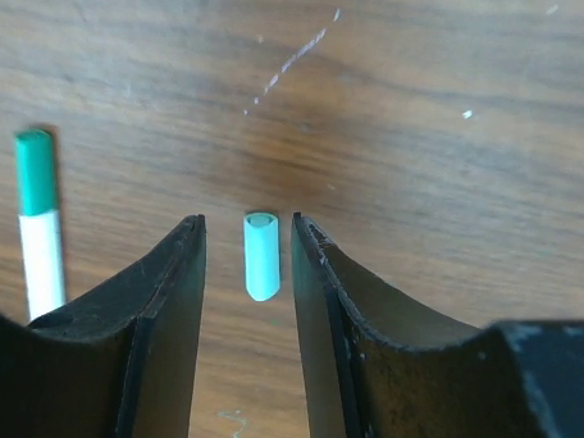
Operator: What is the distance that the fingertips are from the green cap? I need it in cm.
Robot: 8.4 cm.
